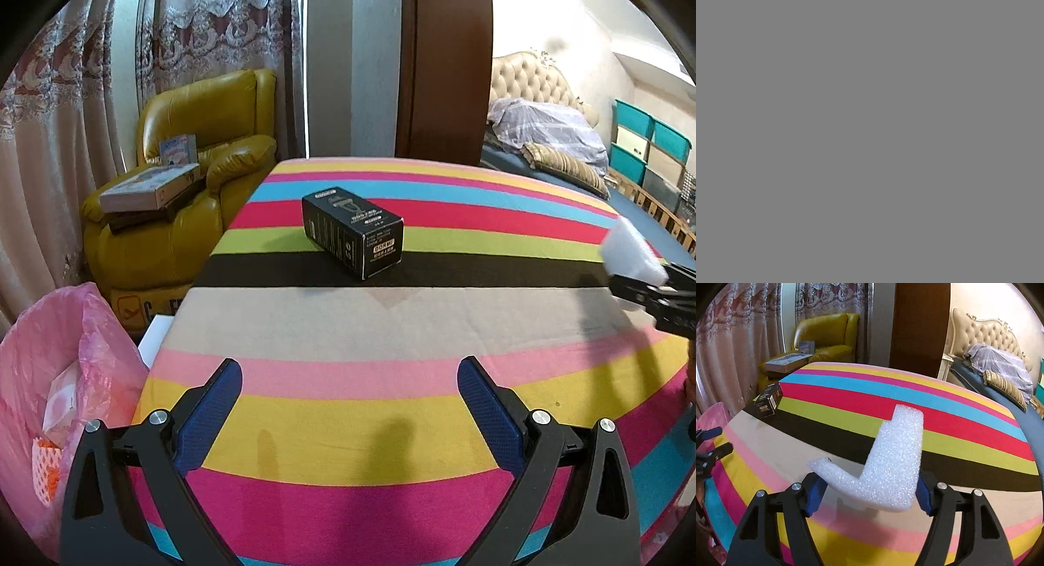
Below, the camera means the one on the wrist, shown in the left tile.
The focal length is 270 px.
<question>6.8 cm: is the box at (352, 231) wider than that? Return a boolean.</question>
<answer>false</answer>
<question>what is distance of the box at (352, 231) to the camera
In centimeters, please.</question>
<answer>17.6 cm</answer>
